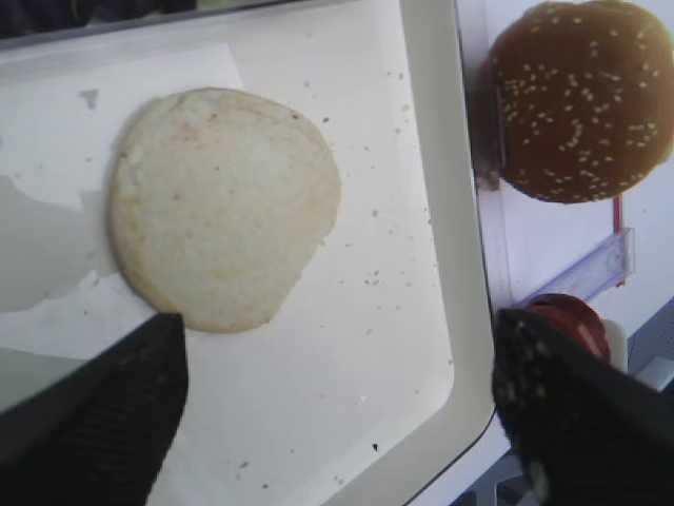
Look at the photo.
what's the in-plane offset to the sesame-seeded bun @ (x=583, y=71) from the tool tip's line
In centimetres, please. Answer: 9.9 right, then 5.3 up
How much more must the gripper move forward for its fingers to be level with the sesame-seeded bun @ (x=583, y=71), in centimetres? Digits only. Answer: 11.4
